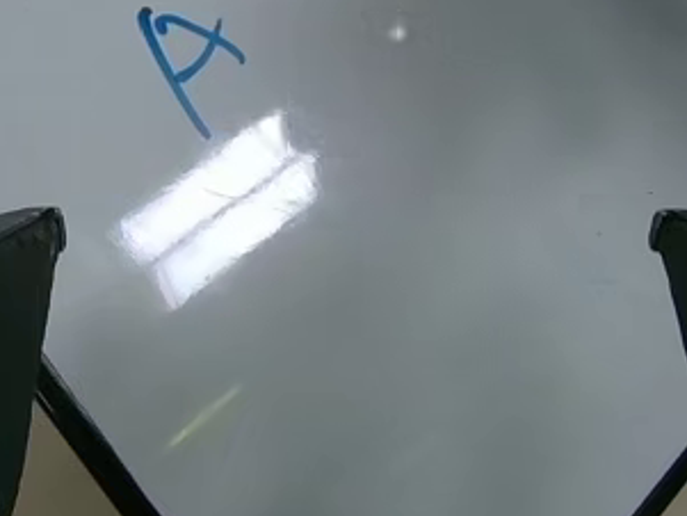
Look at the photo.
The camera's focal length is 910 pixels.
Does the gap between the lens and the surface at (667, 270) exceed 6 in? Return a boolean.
False
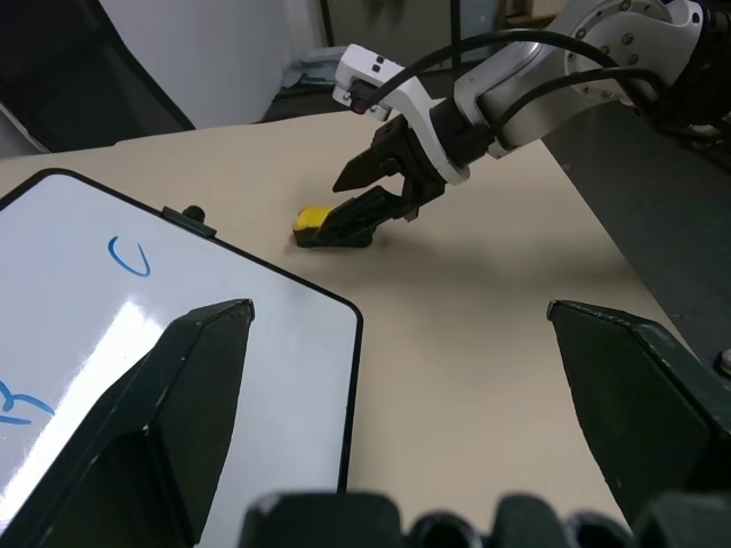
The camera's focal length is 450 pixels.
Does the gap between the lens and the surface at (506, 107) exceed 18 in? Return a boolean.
False
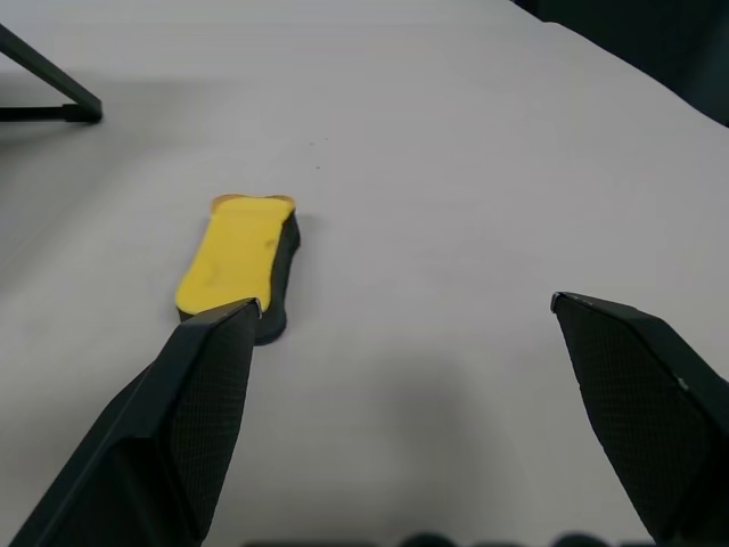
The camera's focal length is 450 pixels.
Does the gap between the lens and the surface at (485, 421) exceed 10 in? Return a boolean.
False
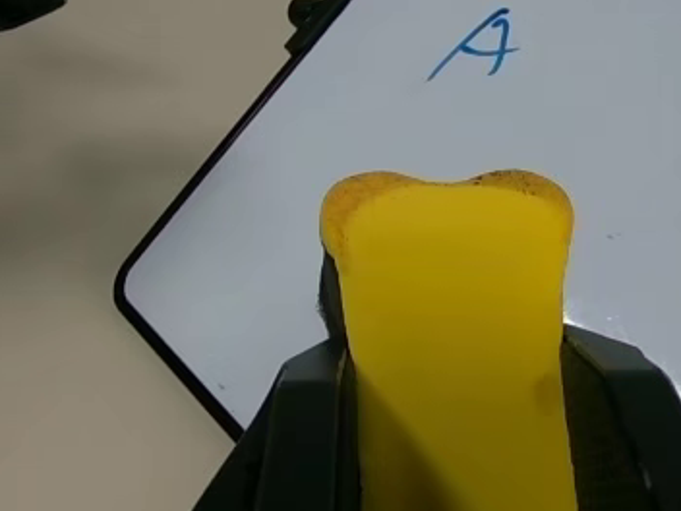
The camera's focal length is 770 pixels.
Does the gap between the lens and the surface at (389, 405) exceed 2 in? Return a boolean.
True
